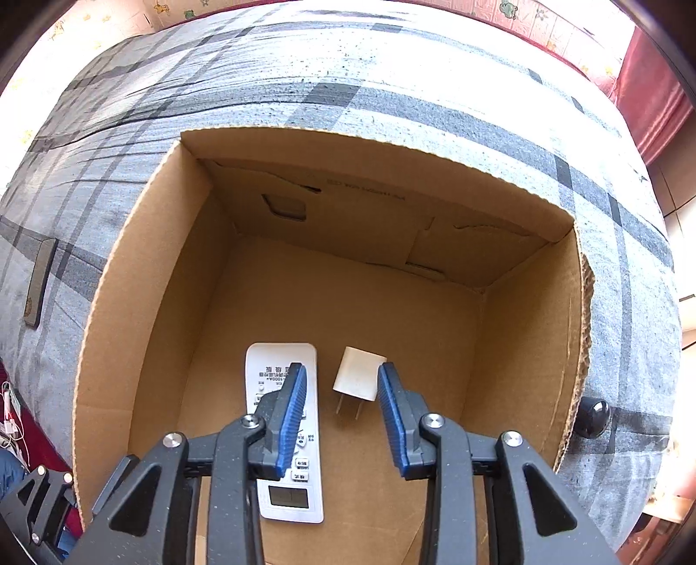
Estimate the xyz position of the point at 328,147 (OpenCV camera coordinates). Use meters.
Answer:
(-0.007, -0.069, 0.105)

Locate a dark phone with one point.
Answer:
(39, 283)

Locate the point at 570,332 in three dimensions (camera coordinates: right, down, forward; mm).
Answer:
(98, 13, 84)

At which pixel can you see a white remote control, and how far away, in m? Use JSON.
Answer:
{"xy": [266, 370], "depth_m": 0.160}

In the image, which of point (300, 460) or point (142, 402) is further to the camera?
point (300, 460)

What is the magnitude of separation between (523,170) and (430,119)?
0.391 feet

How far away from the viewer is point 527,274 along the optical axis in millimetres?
132

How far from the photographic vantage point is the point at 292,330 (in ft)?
0.62

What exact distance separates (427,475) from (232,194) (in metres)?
0.18

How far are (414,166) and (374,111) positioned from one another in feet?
0.68

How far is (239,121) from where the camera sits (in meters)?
0.25

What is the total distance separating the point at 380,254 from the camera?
18.5cm

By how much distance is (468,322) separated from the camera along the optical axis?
18.9 cm

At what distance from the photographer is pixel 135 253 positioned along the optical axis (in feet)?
0.34

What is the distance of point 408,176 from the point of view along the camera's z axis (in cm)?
10.8

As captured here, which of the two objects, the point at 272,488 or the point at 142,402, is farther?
the point at 272,488

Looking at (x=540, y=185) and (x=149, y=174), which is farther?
(x=149, y=174)

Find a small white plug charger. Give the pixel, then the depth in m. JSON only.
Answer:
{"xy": [359, 374], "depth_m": 0.156}

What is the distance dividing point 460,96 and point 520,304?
0.989 ft

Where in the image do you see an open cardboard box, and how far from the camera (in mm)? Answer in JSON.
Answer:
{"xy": [370, 144], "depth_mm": 98}

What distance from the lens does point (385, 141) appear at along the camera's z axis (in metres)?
0.10
